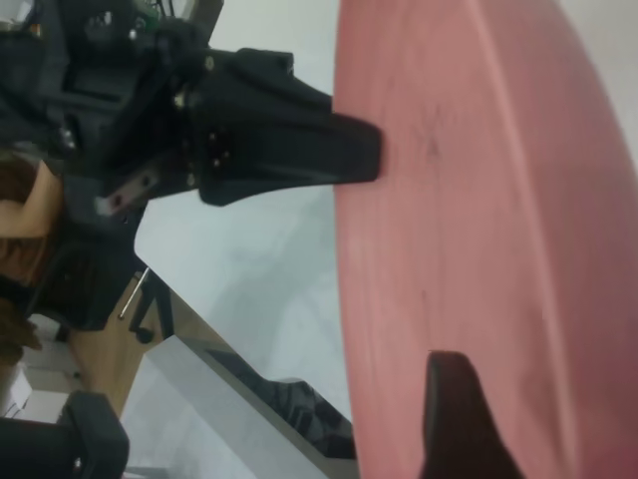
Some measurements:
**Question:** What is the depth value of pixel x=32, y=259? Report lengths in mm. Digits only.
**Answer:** 2325

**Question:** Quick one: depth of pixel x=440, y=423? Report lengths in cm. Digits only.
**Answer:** 9.6

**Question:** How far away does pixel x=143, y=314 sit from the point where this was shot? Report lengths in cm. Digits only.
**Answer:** 254.5

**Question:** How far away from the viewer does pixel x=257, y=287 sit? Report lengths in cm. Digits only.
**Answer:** 60.7

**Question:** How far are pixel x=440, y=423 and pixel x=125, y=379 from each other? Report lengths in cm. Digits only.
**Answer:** 283.9

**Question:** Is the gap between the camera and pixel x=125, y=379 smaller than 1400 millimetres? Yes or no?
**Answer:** no

